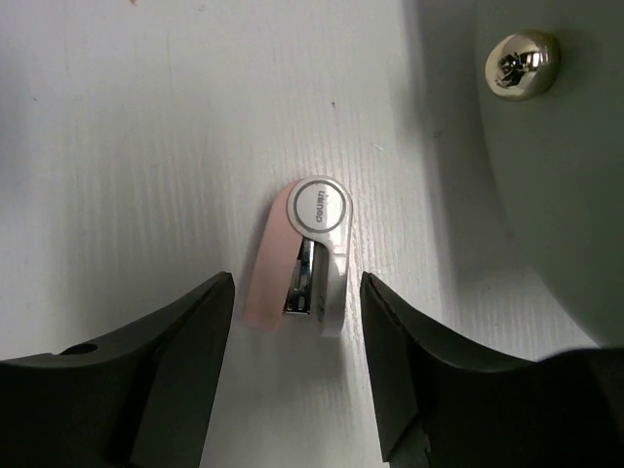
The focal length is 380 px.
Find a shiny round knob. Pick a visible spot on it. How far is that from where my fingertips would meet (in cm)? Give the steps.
Where the fingertips would meet: pixel (296, 282), depth ~ 14.9 cm
Shiny round knob: pixel (523, 63), depth ~ 12.3 cm
Ahead = object depth - fingertip depth = 12.3 - 14.9 = -2.6 cm
Right of the fingertips ~ 7.5 cm
Down from the fingertips ~ -7.4 cm
Distance = sqrt(ahead**2 + right**2 + down**2) = sqrt((-2.6)**2 + 7.5**2 + (-7.4)**2) = 10.9 cm
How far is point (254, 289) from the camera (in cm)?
15.0
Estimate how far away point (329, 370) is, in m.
0.17
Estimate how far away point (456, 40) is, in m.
0.19
